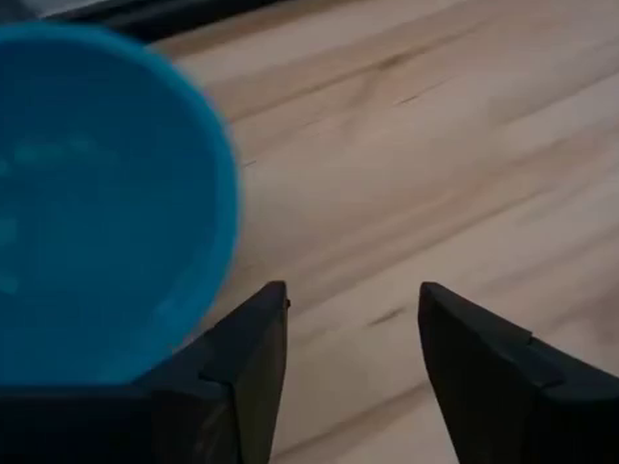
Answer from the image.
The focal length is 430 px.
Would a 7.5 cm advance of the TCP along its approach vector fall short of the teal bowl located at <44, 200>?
yes
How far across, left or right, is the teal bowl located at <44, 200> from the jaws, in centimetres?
Close to 15.5 cm left.
